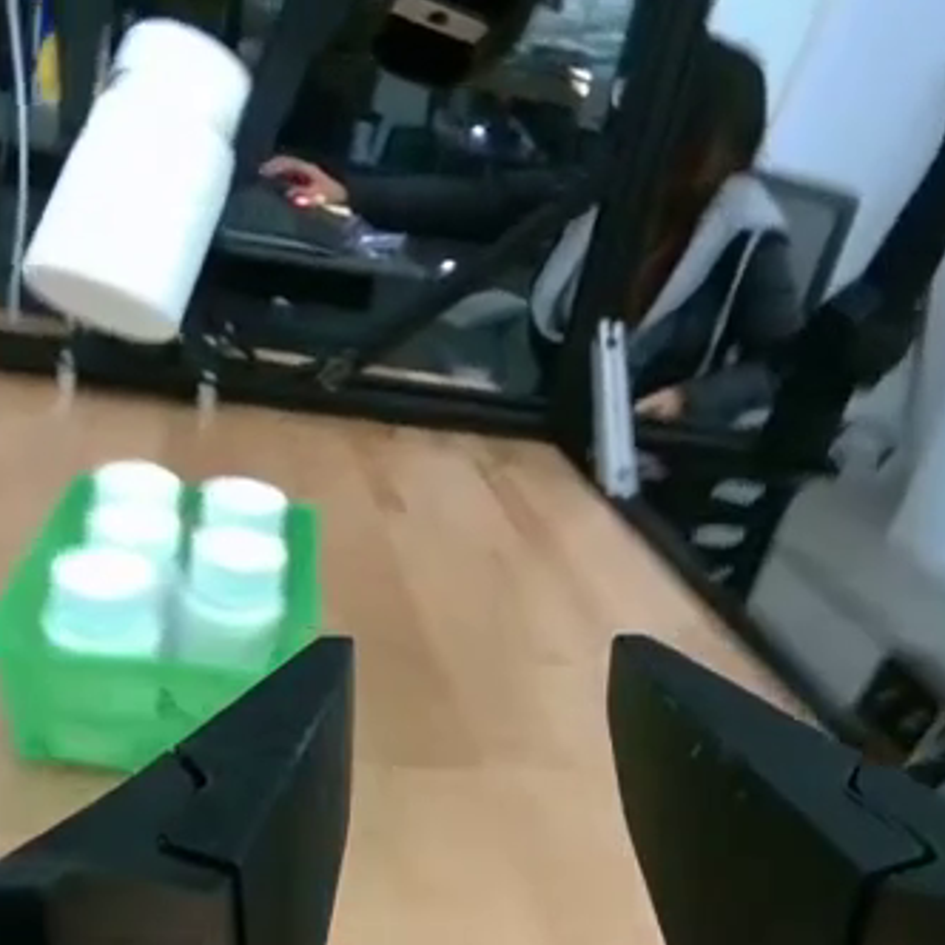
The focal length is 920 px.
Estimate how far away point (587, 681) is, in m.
0.45
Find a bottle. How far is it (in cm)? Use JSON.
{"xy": [135, 183], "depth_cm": 22.3}
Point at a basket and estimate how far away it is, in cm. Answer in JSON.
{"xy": [115, 698], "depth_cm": 31.4}
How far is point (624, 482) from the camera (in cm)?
72.2
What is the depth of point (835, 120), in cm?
256.9
